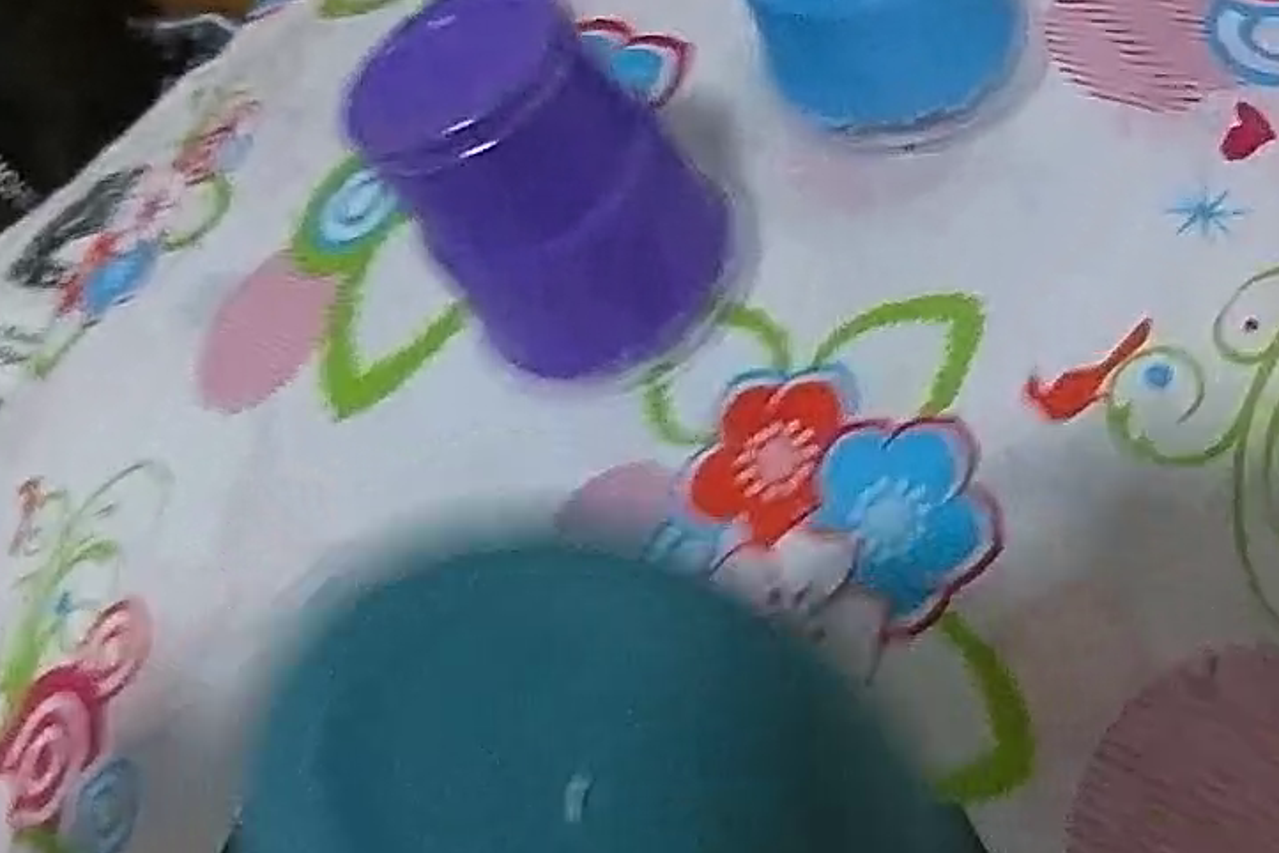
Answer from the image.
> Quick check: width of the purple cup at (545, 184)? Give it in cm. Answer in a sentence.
Side to side, the width of the purple cup at (545, 184) is about 5.5 centimetres.
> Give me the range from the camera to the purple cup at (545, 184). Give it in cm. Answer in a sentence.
The camera sees the purple cup at (545, 184) at a depth of 20.7 centimetres.
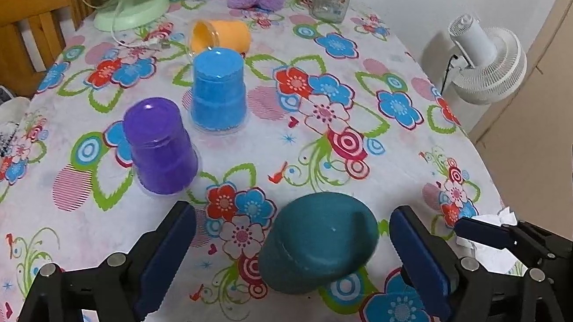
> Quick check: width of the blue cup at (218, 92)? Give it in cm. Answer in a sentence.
Side to side, the width of the blue cup at (218, 92) is about 5.8 centimetres.
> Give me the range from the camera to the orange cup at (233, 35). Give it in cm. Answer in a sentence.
The camera sees the orange cup at (233, 35) at a depth of 36.5 centimetres.
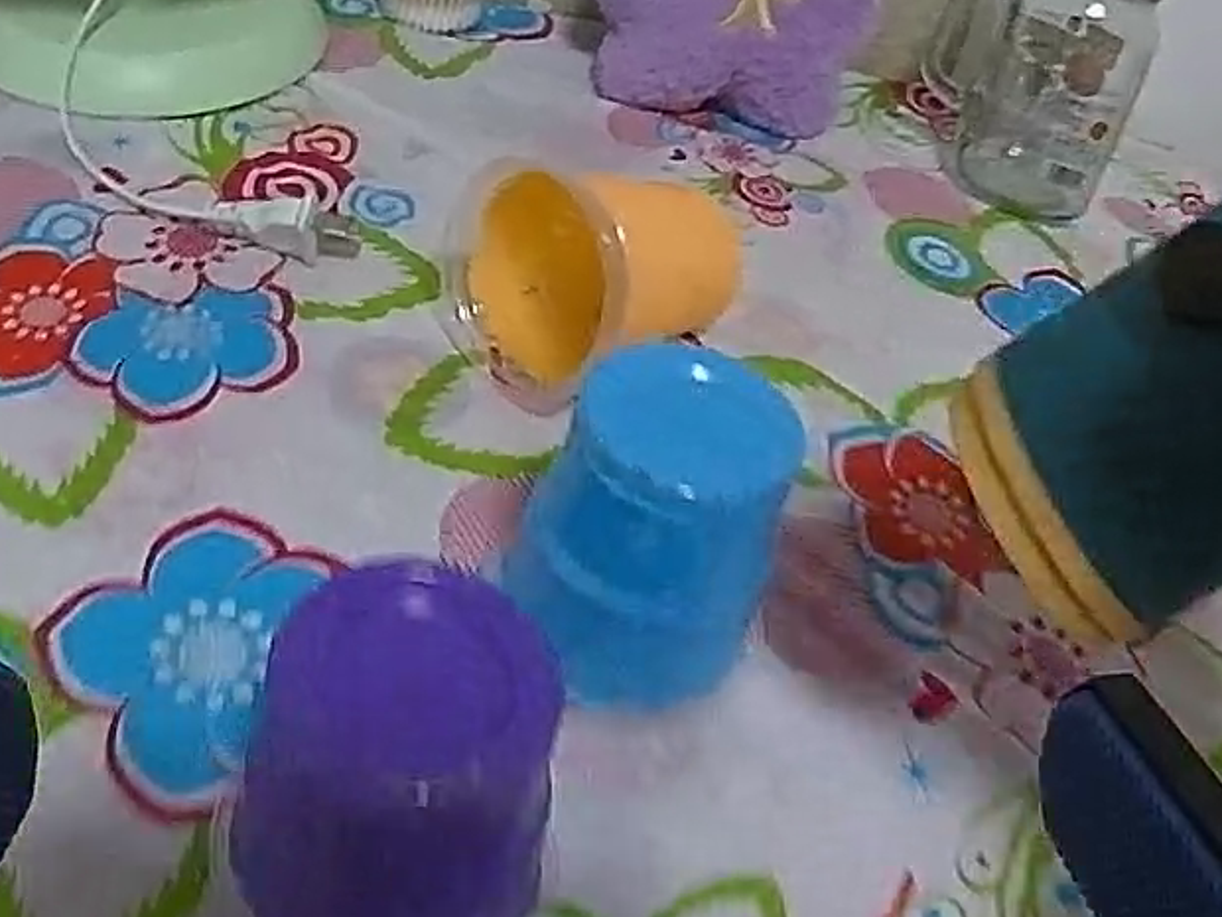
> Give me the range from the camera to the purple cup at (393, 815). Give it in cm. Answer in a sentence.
The camera sees the purple cup at (393, 815) at a depth of 19.1 centimetres.
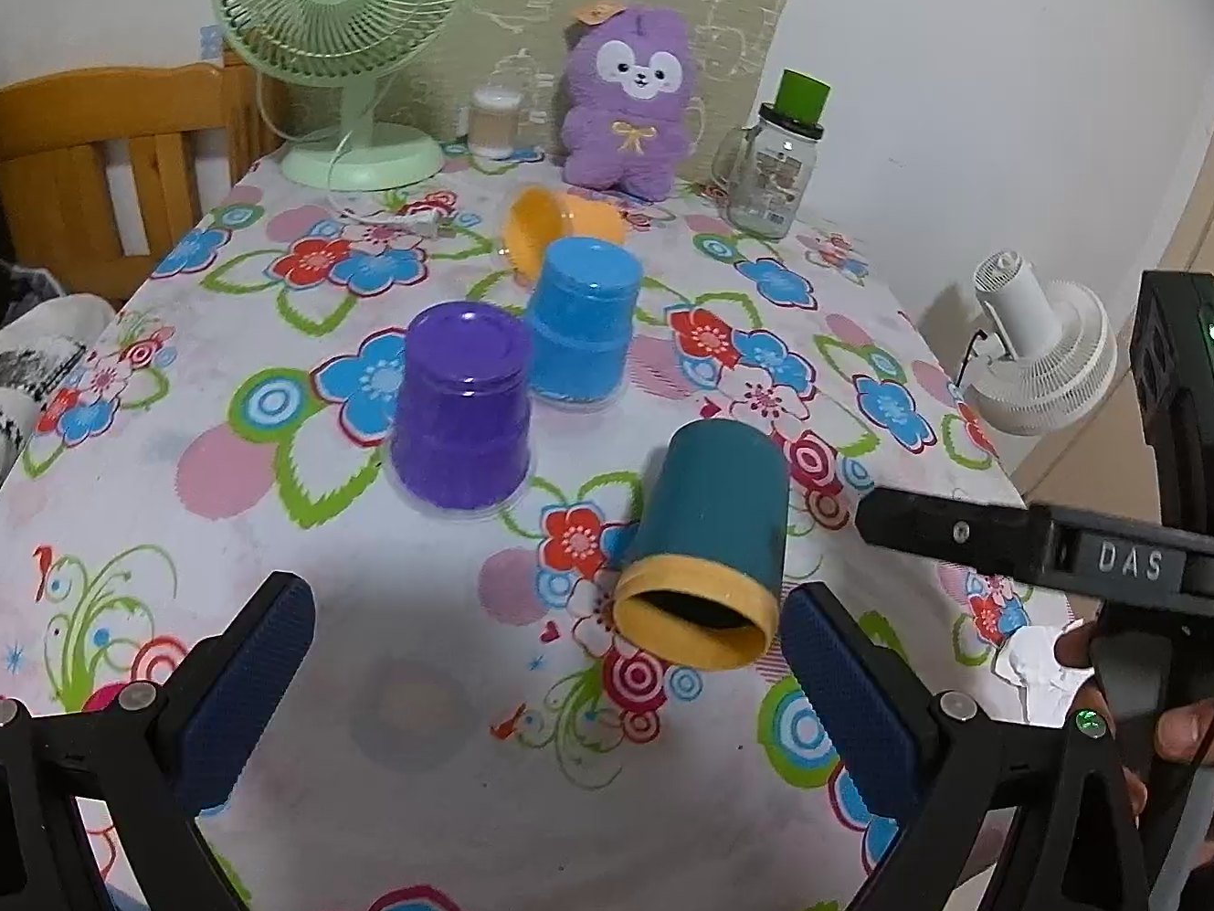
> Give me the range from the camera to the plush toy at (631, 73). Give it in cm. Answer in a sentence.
The camera sees the plush toy at (631, 73) at a depth of 49.5 centimetres.
